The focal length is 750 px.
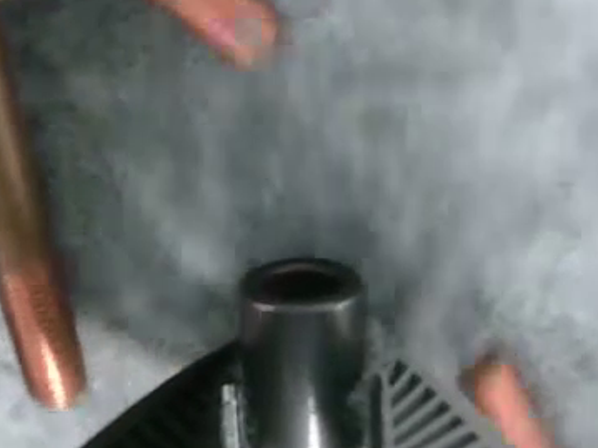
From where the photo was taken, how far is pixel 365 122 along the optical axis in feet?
0.332

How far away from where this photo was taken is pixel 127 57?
100 millimetres

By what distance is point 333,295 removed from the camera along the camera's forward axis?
105 mm

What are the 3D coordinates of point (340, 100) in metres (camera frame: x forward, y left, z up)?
(0.100, -0.006, 0.016)

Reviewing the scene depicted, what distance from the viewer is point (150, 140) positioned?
10.4 centimetres

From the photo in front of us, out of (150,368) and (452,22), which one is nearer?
(452,22)

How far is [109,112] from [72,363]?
0.133 feet

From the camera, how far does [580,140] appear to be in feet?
0.331

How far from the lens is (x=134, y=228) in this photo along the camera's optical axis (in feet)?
0.358

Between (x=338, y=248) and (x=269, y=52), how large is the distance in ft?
0.097

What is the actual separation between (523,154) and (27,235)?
7.0 cm

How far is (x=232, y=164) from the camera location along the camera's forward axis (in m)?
0.104

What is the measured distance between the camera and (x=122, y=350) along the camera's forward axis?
0.386ft

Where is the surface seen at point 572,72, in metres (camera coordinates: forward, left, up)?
(0.098, -0.035, 0.019)

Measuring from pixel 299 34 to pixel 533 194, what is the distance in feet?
0.127

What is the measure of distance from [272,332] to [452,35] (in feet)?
0.151

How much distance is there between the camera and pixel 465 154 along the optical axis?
103 millimetres

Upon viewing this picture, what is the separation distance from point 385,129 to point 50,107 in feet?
0.150

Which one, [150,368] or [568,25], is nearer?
[568,25]

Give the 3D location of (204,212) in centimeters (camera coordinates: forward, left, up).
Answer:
(10.7, 1.4, 0.2)
